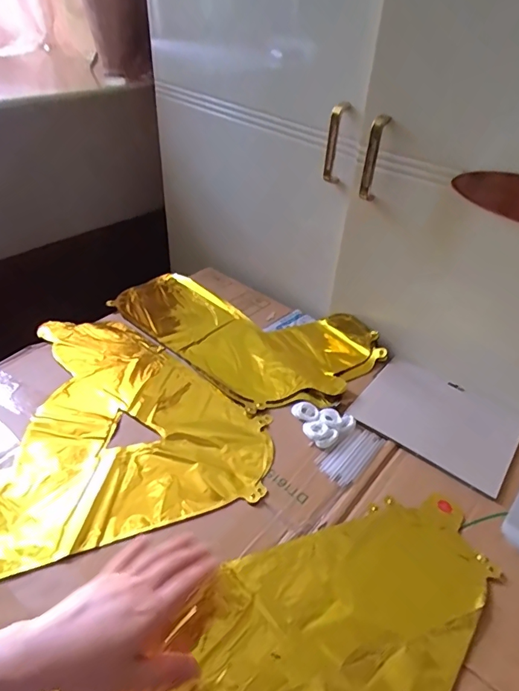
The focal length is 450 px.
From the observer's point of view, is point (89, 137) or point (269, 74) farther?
point (269, 74)

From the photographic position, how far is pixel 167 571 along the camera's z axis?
372mm

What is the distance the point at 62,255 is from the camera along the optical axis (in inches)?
40.56

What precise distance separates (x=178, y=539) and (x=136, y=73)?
1.106 meters

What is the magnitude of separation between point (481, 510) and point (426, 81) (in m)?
0.507

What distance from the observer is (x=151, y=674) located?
32.4cm

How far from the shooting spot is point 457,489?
522mm

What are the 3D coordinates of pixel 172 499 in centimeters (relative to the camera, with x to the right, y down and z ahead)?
(-9.4, 16.7, 49.0)

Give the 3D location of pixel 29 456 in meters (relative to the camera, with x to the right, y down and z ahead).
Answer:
(-0.265, 0.128, 0.523)

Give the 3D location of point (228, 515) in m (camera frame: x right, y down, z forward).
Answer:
(-0.033, 0.180, 0.481)

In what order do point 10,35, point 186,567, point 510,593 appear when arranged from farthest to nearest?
point 10,35
point 510,593
point 186,567

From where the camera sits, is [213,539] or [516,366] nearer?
[213,539]

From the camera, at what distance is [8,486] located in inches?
19.67

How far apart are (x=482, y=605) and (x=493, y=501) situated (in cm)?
12.8

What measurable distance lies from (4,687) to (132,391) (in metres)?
0.347

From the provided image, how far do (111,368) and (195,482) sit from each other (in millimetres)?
219

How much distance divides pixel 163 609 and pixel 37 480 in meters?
0.244

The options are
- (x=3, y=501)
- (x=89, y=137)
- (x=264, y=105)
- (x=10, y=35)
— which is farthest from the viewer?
(x=10, y=35)

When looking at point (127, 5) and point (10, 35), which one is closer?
point (127, 5)

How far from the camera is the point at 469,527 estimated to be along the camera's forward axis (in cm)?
48.5

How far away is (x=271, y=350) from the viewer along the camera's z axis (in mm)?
688

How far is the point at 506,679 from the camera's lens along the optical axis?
381 millimetres

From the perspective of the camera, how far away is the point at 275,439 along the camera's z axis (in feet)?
1.852
